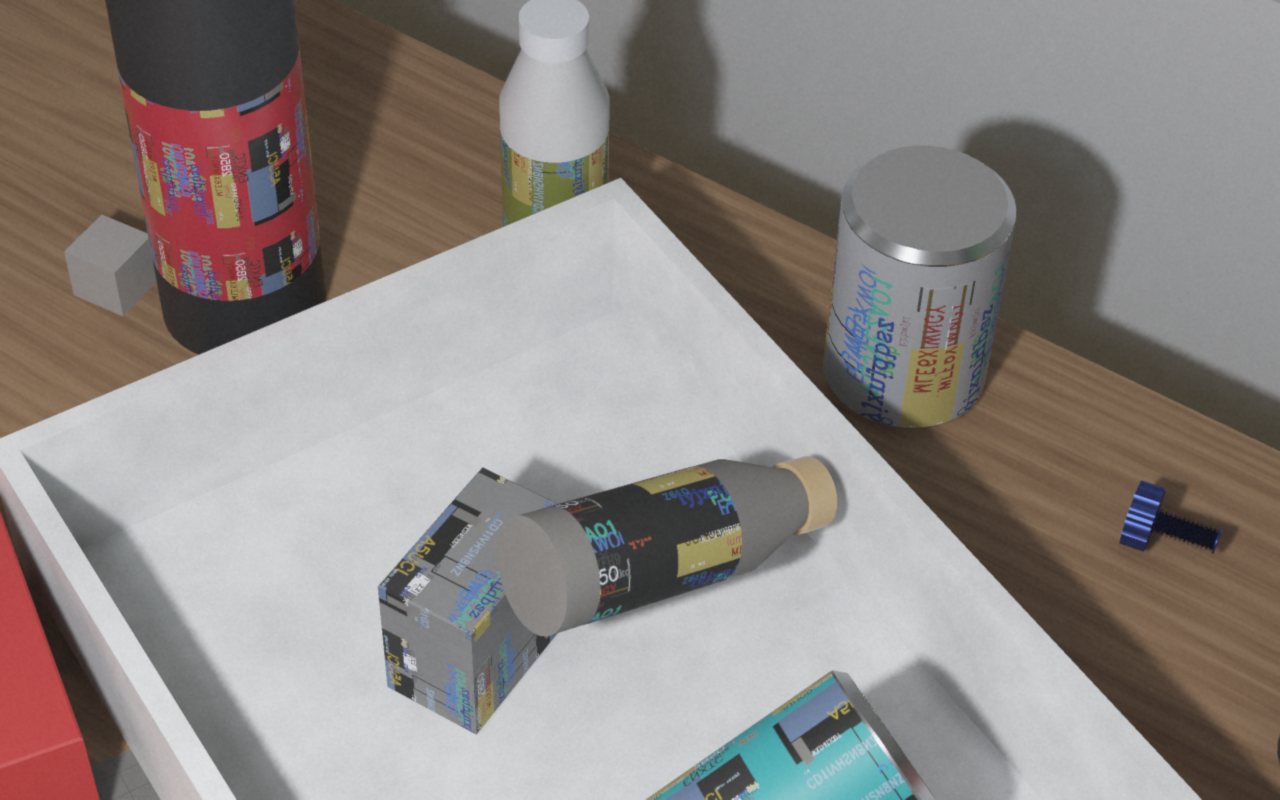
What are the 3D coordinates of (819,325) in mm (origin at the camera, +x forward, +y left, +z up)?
(1104, -84, 35)

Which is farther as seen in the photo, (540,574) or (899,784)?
(540,574)

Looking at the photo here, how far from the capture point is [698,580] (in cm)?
91.1

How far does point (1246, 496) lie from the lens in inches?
40.90

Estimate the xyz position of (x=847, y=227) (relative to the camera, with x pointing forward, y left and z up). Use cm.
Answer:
(99.9, -8.8, 7.3)

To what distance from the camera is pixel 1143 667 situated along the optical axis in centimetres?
97.5

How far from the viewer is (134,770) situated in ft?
3.05

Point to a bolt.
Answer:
(1156, 520)

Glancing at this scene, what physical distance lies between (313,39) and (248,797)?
0.47 metres

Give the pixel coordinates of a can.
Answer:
(917,285)

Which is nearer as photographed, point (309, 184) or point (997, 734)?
point (997, 734)

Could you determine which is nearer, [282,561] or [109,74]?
[282,561]

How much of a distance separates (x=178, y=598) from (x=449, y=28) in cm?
55.3

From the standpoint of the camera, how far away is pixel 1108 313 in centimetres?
126.0

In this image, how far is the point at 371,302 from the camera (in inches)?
39.48

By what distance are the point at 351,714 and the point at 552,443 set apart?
0.17 m

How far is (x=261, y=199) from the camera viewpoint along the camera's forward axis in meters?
1.01

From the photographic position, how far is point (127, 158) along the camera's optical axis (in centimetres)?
117.1

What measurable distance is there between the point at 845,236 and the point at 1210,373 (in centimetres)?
32.5
